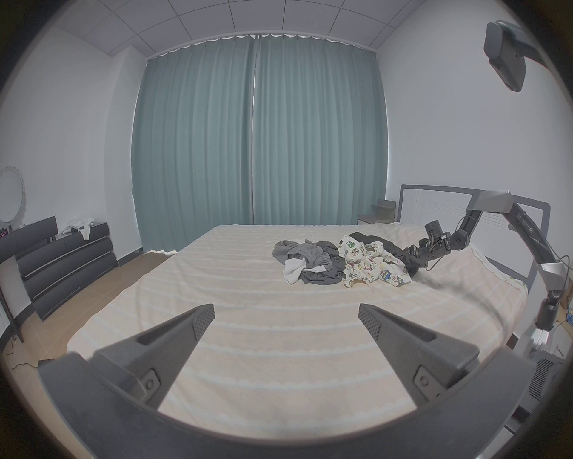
| measured depth of point (245,243) (feet) | 3 |
| measured depth of point (206,147) (feet) | 5 |
| measured depth of point (324,88) (feet) | 5 |
| measured depth of point (316,219) (feet) | 6 |
| measured depth of point (266,275) (feet) | 2 |
| measured depth of point (323,135) (feet) | 5 |
| Euclidean point (277,370)–point (323,135) (feet) | 6 |
| Euclidean point (316,219)–point (266,275) (feet) | 4 |
